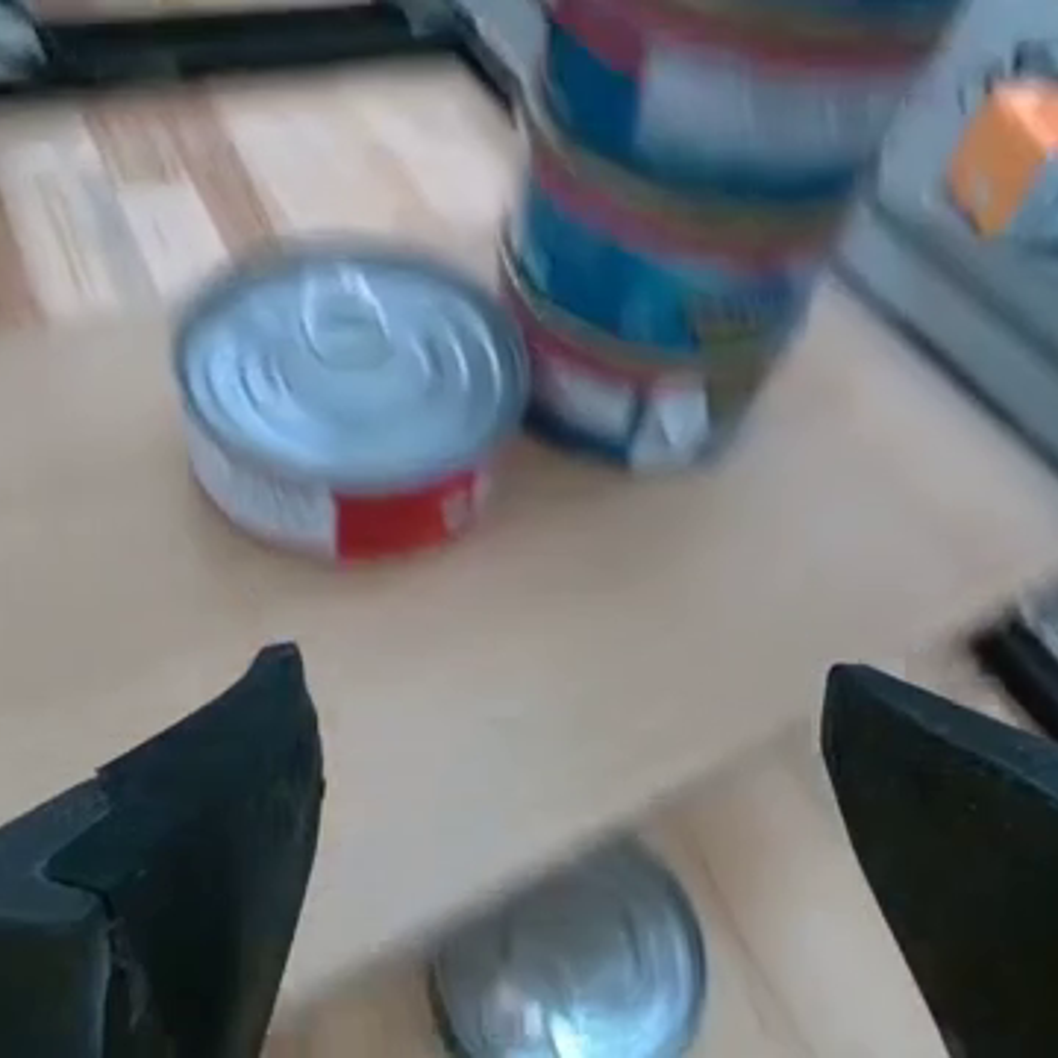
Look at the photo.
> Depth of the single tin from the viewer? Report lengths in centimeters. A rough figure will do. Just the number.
23
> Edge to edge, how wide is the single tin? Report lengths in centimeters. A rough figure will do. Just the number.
8
